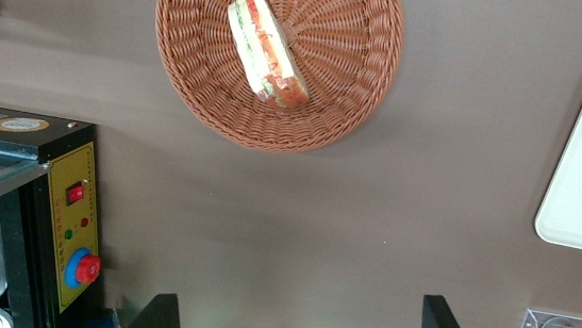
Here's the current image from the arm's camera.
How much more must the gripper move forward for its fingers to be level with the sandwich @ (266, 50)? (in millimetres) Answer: 310 mm
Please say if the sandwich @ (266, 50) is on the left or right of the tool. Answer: left
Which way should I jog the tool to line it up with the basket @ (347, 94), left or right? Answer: right
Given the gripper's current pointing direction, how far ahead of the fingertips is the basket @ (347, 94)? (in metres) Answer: 0.400 m
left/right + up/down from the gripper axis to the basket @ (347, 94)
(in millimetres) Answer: 31 mm to the right, 85 mm up
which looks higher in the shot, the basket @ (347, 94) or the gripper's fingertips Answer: the basket @ (347, 94)
